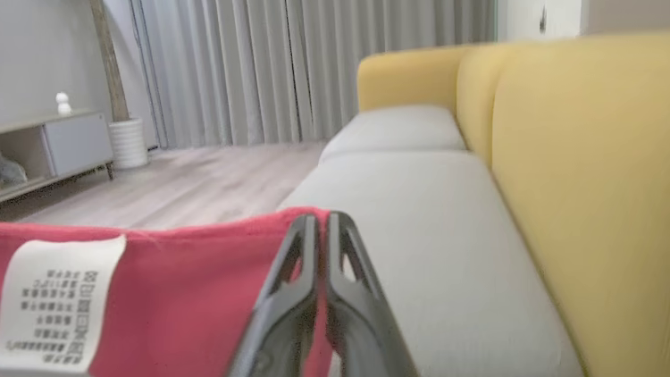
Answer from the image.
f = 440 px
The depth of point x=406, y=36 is 3324 millimetres.
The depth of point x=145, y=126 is 3783 millimetres.
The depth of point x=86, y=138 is 2691 millimetres.
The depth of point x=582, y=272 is 565 millimetres.
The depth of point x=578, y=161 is 598 millimetres.
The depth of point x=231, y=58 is 3617 millimetres.
